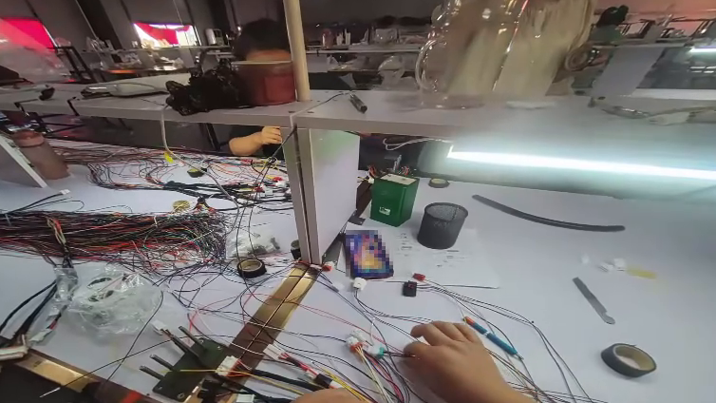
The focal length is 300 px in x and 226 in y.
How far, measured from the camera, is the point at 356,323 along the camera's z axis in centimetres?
44.5

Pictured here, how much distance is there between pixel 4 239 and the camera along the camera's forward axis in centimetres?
61.6

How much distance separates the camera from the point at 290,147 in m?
0.418

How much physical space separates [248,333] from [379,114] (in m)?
0.461

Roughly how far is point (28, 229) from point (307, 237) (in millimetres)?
704

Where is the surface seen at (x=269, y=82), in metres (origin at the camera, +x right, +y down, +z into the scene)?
(-0.122, -0.212, 0.438)

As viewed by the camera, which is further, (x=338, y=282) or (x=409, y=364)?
(x=338, y=282)

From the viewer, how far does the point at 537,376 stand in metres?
0.380

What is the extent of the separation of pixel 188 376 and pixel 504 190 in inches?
36.59

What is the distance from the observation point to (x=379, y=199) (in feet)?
2.336

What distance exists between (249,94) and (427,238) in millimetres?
466

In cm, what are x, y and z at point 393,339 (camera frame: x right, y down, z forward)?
(5.4, 27.5, 42.0)

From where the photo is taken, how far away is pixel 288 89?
1.509ft

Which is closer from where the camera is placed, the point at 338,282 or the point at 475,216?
the point at 338,282

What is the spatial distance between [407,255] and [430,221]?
102 mm

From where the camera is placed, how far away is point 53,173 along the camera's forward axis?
0.960 m

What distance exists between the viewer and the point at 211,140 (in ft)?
9.257

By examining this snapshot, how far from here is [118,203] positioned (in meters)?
0.804

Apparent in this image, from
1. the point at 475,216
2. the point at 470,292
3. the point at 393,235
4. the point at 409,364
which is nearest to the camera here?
the point at 409,364

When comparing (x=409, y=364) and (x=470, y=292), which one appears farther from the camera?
(x=470, y=292)

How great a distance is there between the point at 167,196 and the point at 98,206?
19.4 cm

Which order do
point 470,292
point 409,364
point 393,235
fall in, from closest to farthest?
point 409,364 → point 470,292 → point 393,235

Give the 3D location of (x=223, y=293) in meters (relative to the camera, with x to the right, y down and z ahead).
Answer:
(-0.245, 0.220, 0.499)
